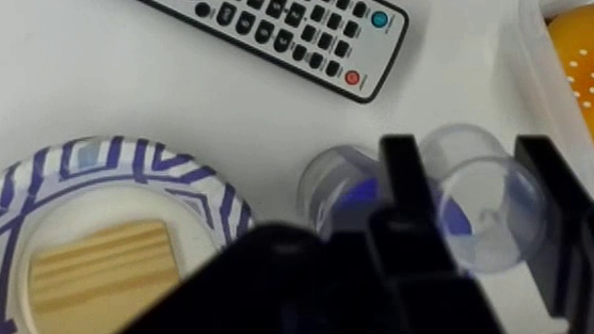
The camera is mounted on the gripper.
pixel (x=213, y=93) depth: 0.39 metres.
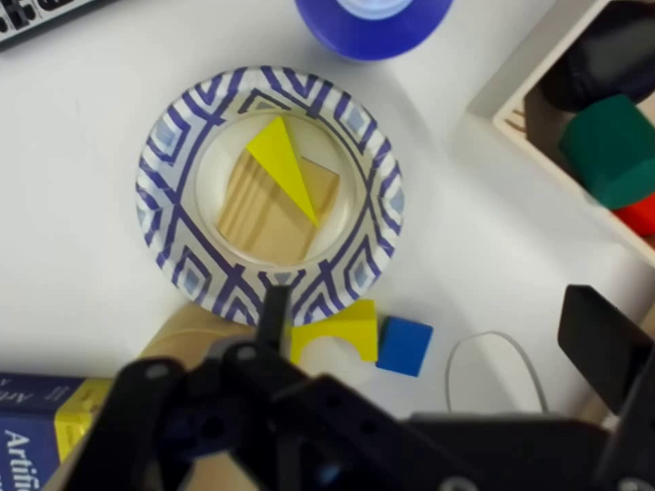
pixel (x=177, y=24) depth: 0.29 metres.
